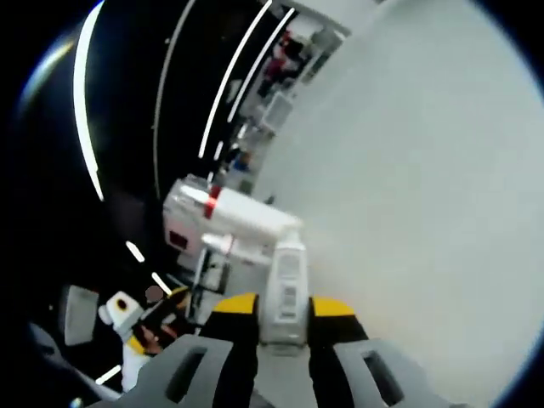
(1) Depth to the point at (431,212), please.
Solution: 8.6 cm.
(2) Which of the point at (300,104) and the point at (263,222) is the camera farther from?
Solution: The point at (300,104).
(3) Report the point-to-point distance between the point at (228,88) and the point at (269,85).
Solution: 95.5 cm.
(4) Find the depth of the point at (228,88).
Solution: 330.5 cm.
(5) Is the point at (288,364) in front of the point at (309,148), as seen from the camera? (Y/N)
Solution: Y.
(6) Find the distance between the point at (269,85) and the camera.
Solution: 346.3 cm.
